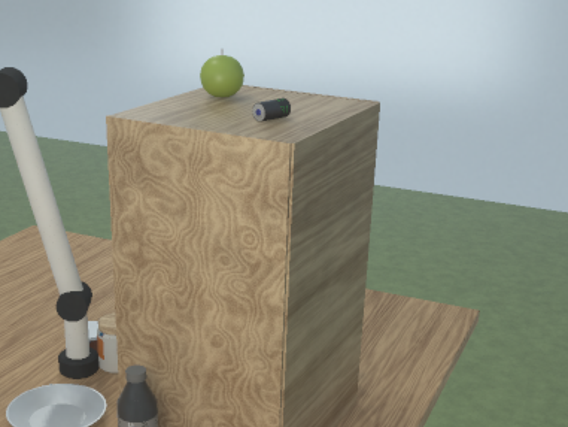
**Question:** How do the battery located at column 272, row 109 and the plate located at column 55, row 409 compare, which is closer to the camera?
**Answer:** the battery

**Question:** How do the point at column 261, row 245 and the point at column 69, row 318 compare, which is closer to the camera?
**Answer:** the point at column 261, row 245

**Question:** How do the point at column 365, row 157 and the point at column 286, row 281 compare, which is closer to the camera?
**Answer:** the point at column 286, row 281

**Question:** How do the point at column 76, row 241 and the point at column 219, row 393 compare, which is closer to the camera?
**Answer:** the point at column 219, row 393

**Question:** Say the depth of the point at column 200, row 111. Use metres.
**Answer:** roughly 1.26 m

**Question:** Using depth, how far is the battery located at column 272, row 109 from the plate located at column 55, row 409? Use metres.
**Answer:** roughly 0.65 m

